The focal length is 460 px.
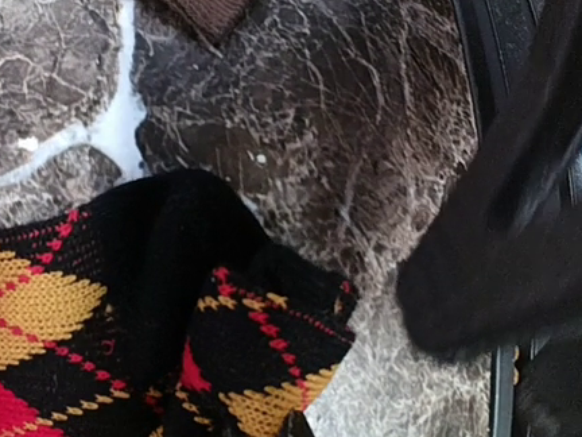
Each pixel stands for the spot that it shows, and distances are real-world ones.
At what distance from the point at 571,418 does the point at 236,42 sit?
120 millimetres

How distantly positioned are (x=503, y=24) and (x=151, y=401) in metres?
0.177

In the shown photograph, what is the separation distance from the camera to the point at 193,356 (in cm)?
8.6

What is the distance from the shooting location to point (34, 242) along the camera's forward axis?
0.084 metres

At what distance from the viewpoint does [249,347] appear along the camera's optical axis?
0.083 m

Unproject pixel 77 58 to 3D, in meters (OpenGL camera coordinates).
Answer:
(-0.056, 0.042, -0.108)

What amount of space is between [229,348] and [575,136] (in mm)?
67

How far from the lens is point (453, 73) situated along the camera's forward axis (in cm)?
14.7

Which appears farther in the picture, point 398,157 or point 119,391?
point 398,157

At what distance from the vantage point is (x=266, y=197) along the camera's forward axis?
0.390ft

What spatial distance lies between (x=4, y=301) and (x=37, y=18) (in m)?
0.077

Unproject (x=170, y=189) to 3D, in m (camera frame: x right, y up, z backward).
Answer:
(-0.026, 0.006, -0.099)

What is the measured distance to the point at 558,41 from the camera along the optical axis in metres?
0.049

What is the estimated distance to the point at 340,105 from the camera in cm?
13.0

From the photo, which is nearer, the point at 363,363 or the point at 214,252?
the point at 214,252

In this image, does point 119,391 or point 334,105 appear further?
point 334,105

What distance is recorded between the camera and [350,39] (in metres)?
0.136

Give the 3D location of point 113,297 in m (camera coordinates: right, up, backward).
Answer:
(-0.037, -0.017, -0.092)

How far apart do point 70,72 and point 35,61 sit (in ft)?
0.035

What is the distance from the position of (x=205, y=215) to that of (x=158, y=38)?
54 mm

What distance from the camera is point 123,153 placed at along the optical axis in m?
0.109
